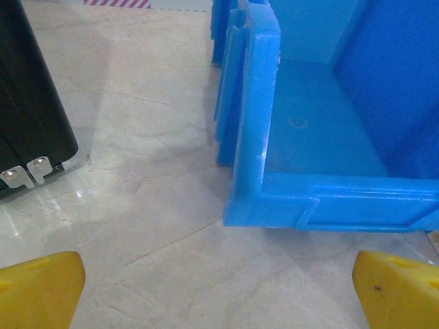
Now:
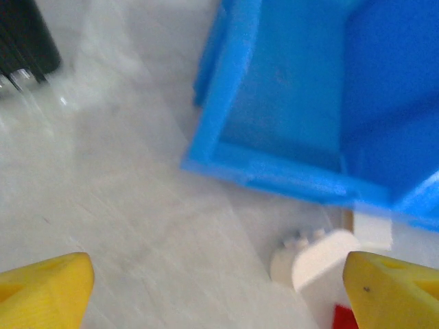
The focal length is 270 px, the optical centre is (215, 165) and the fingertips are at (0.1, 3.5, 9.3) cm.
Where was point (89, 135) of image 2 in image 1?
[111, 218]
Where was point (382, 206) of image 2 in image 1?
out of view
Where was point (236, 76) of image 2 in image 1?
[275, 69]
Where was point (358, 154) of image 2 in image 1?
[417, 167]
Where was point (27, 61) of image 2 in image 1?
[45, 148]
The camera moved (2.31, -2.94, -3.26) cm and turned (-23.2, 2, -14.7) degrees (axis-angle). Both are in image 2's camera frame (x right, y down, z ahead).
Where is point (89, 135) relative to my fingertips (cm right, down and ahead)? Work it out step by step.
In image 1: (111, 218)
Lens distortion: small
With the camera's turn undone = (111, 218) rotated by (23.2, -2, 14.7) degrees = (101, 77)
Shift in y = 77 − 135 = -58 px
Pixels from centre = 77 − 165 = -88 px
Depth = (focal length × move down − pixels from centre × move ahead) / shift = (270 × (-2.94) − (-88) × (-3.26)) / (-58) = (-793.8 − 286.88) / (-58) = -1080.68 / (-58) = 18.6 cm
Right of the camera = (x − centre x) × depth / focal length = (89 − 215) × 18.6 / 270 = -8.7 cm
Down from the camera = (y − centre y) × depth / focal length = (135 − 165) × 18.6 / 270 = -2.1 cm
Offset = (right, down, depth) − fingertips = (-8.7, -2.1, 18.6) − (0.1, 3.5, 9.3) = (-8.8, -5.6, 9.3) cm
Is that point where the fingertips would close? no
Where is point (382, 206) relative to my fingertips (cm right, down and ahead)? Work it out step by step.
In image 1: out of view, so can't triangulate
Estimated depth ≈ 18.8 cm
Right of the camera ≈ 11.8 cm
Down from the camera ≈ 2.9 cm
Offset = (right, down, depth) − fingertips = (11.8, 2.9, 18.8) − (0.1, 3.5, 9.3) = (11.7, -0.6, 9.5) cm
Is that point where the fingertips would close? no
